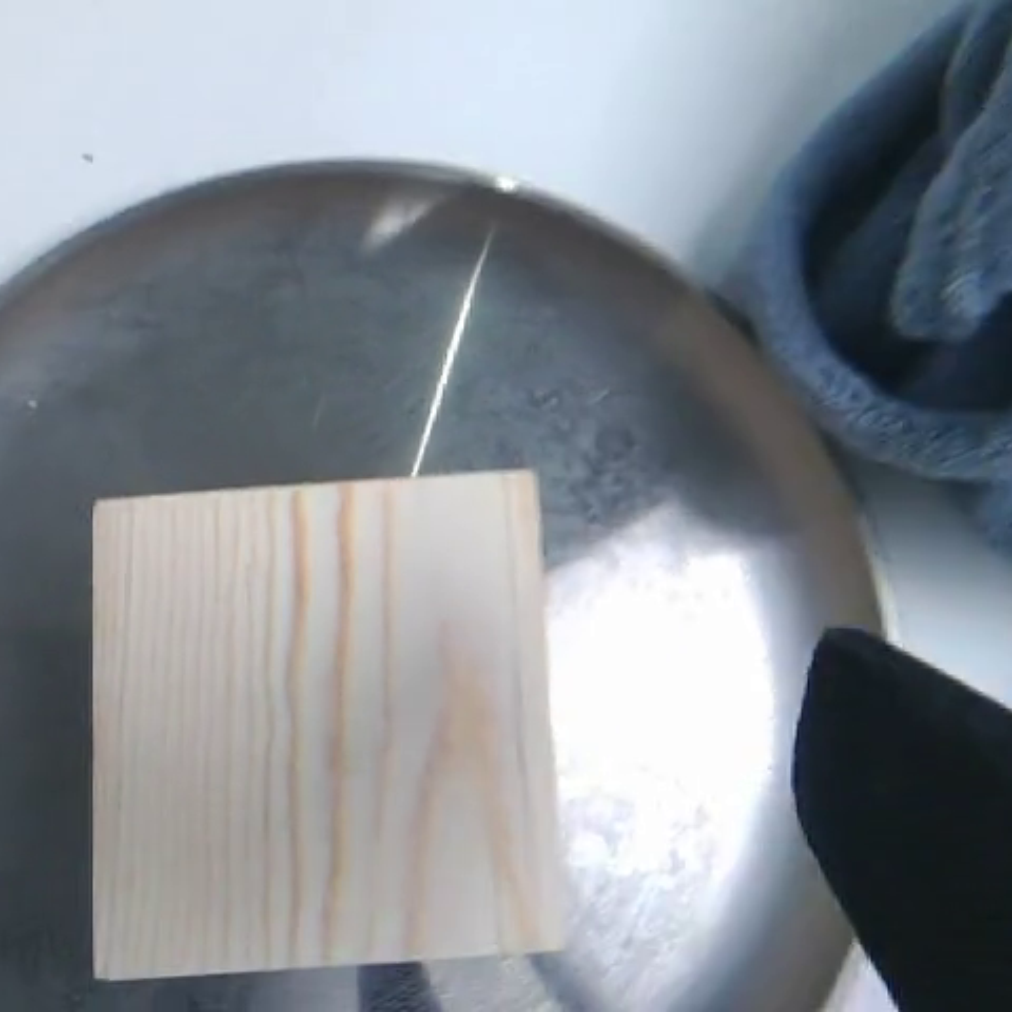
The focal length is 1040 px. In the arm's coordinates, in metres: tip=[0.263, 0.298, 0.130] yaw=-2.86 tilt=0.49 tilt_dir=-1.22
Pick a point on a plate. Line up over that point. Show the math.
Plate: pixel (216, 319)
Going straight down, the gripper lands at: (374, 674)
Gap right in the picture ~ -0.044 m
Gap up in the picture ~ 0.090 m
Picture right, in the arm's axes = (cos(yaw), sin(yaw)) = (cos(-2.86), sin(-2.86)) = (-0.961, -0.278)
Picture up, in the arm's axes = (-sin(yaw), cos(yaw)) = (0.278, -0.961)
Move = gap right * picture right + gap up * picture up = -0.044 * (-0.961, -0.278) + 0.090 * (0.278, -0.961) = (0.067, -0.074) m
Goal = tip + move = (0.263, 0.298) + (0.067, -0.074) = (0.330, 0.224) m
Distance to move = sqrt(0.067**2 + (-0.074)**2) = 0.100 m
Lined up before the move (within 0.02 m)? 0.100 >= 0.02, so no
